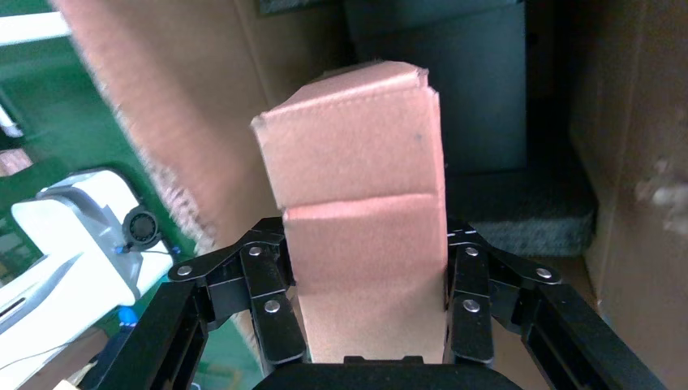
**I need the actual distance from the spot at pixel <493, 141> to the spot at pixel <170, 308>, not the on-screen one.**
13.9 in.

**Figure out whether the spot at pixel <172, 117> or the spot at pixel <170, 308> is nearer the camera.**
The spot at pixel <170, 308>.

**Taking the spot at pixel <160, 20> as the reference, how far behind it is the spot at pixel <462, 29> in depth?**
4.7 in.

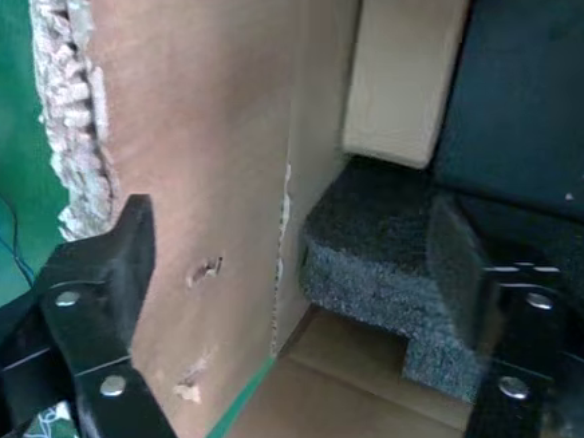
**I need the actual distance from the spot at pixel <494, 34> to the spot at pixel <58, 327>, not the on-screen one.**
10.7 in.

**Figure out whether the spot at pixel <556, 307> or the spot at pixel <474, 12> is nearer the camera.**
The spot at pixel <556, 307>.

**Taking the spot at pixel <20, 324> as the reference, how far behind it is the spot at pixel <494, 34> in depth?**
7.6 in.

